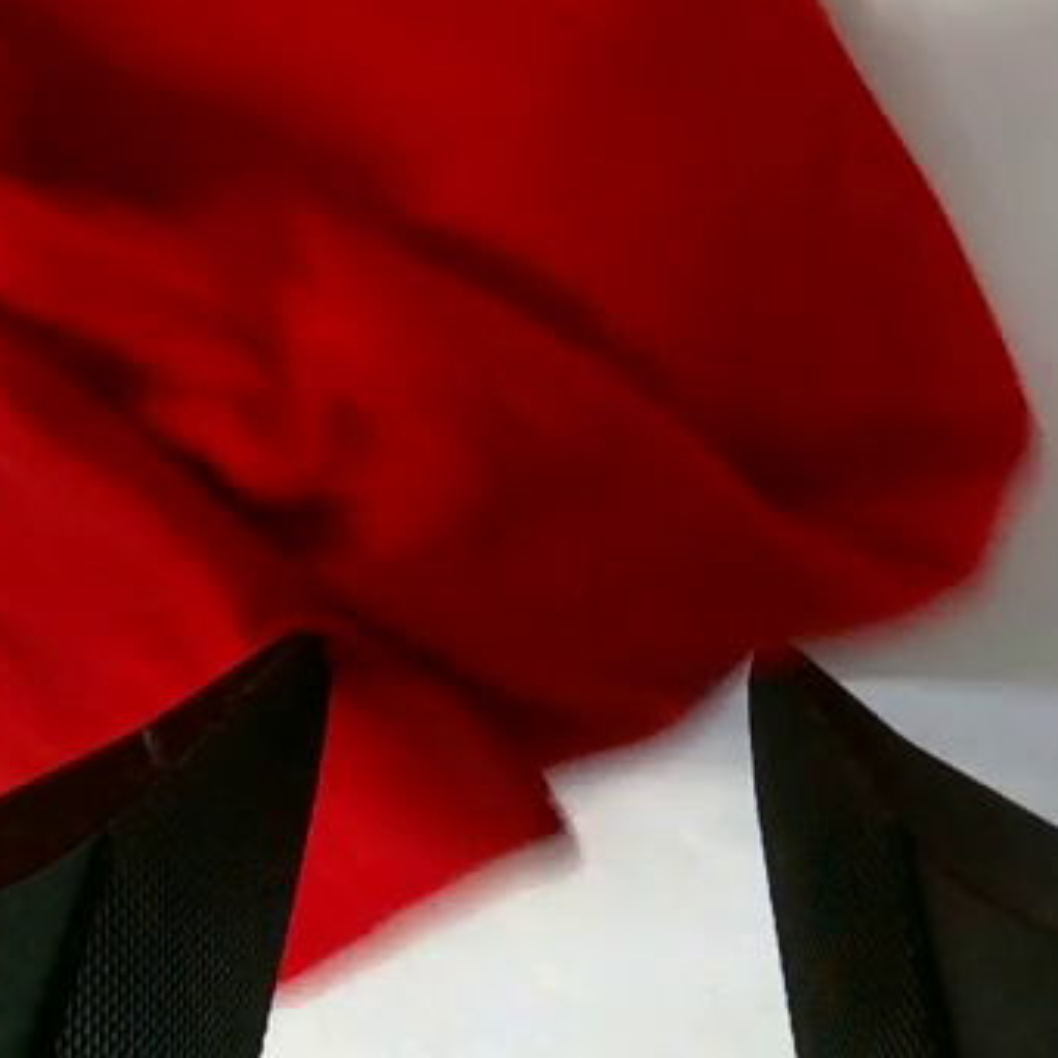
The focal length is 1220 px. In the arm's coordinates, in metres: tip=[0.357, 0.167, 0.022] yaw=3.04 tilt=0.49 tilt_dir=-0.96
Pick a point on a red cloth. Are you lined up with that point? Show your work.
Red cloth: at (165, 215)
Where the gripper would land: (535, 659)
Gap right in the image ~ -0.040 m
Gap up in the image ~ 0.053 m
Image right, in the arm's axes = (cos(yaw), sin(yaw)) = (cos(3.04), sin(3.04)) = (-0.995, 0.101)
Image up, in the arm's axes = (-sin(yaw), cos(yaw)) = (-0.101, -0.995)
Move = gap right * image right + gap up * image up = -0.040 * (-0.995, 0.101) + 0.053 * (-0.101, -0.995) = (0.034, -0.057) m
New position = tip + move = (0.357, 0.167) + (0.034, -0.057) = (0.391, 0.110) m
Distance to move = sqrt(0.034**2 + (-0.057)**2) = 0.066 m
Lined up (within 0.02 m)? 0.066 >= 0.02, so no
